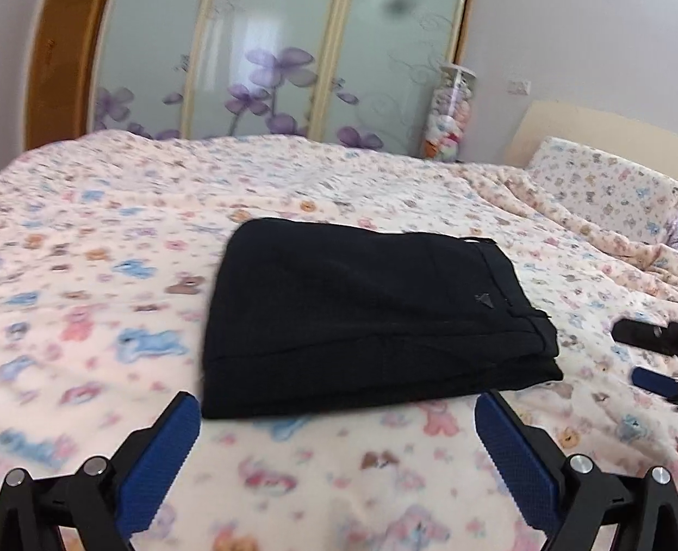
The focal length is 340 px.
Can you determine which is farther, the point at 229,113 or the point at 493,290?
the point at 229,113

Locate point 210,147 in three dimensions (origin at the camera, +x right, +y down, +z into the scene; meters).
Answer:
(-0.432, -0.440, 1.012)

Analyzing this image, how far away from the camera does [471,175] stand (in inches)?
43.53

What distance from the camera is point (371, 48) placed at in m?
1.87

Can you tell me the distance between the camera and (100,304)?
238 mm

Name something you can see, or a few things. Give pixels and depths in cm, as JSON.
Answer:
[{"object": "fleecy teddy-print bed", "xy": [67, 284], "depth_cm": 25.5}]

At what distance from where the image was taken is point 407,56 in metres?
1.94

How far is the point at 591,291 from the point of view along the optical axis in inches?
18.49

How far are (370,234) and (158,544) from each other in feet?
1.11

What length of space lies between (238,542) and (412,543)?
0.275ft

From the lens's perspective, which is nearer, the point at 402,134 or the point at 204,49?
the point at 204,49

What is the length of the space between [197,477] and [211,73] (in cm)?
224.6

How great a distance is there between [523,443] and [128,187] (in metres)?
0.67

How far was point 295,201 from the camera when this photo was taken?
21.09 inches

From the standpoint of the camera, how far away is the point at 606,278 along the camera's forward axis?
0.55m

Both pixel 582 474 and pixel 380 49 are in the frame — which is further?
pixel 380 49

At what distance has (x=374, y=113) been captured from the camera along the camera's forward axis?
2.10 meters

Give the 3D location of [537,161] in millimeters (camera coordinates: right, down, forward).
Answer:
(791, -471, 1111)
